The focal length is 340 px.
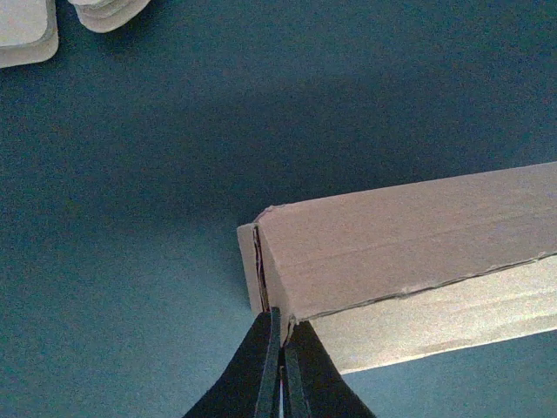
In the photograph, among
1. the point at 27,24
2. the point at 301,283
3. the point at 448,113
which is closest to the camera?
the point at 301,283

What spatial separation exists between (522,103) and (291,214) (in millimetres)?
219

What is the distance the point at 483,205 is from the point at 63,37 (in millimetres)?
216

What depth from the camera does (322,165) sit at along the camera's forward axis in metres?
0.207

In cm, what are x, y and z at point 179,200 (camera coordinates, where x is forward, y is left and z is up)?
(19.3, 5.6, 0.6)

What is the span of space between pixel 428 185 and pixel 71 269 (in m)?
0.180

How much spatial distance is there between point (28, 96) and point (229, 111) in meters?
0.106

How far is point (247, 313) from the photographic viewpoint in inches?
7.82

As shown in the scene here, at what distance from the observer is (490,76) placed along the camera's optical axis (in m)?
0.228

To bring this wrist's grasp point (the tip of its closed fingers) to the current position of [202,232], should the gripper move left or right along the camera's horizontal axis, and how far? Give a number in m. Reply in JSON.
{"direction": "left", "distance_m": 0.044}

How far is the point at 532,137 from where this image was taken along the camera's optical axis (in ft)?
0.764

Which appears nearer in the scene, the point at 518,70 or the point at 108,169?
the point at 108,169

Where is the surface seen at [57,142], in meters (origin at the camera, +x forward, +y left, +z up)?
(0.182, 0.119, 0.037)

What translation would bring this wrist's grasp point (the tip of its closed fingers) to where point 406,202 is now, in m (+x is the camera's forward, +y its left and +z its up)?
(0.007, -0.037, 0.036)

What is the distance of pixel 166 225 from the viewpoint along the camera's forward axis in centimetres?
19.1

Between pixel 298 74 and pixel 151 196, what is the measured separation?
0.366 ft

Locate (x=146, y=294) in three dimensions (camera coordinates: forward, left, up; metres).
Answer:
(0.189, 0.074, -0.046)

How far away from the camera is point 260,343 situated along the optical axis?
7.1cm

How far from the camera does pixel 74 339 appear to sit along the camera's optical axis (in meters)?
0.182

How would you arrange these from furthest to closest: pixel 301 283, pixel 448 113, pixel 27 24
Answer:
pixel 448 113
pixel 27 24
pixel 301 283

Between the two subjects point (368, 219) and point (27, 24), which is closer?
point (368, 219)

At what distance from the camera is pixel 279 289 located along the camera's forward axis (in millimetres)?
80

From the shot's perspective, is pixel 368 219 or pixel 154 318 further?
pixel 154 318

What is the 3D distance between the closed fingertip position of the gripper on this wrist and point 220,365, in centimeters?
11.9

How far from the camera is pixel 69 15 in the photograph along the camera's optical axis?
18.4 centimetres

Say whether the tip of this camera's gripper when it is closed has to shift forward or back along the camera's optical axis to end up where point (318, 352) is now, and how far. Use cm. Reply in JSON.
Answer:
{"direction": "back", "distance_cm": 2.8}

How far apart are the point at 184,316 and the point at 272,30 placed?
174 mm
